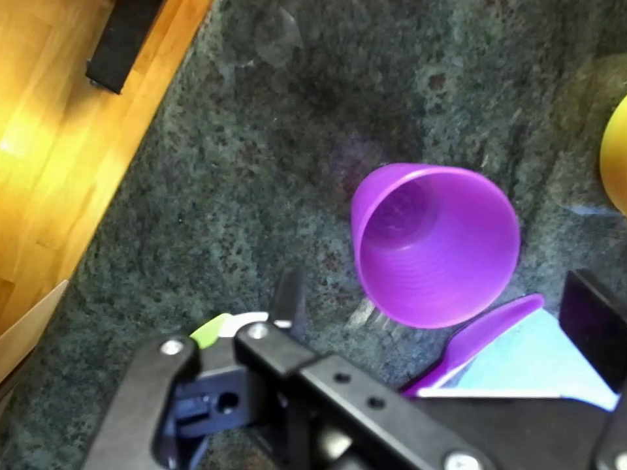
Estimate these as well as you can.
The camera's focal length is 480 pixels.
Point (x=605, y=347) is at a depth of 12.9 centimetres.
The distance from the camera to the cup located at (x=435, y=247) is 28.2 centimetres.
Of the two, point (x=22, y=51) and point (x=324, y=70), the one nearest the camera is point (x=324, y=70).
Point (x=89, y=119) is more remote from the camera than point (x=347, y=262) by 84.4 centimetres.
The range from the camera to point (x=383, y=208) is 29.0 centimetres.
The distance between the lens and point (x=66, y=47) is 109.8 centimetres.
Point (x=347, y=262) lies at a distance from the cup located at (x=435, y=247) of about 5.6 centimetres.
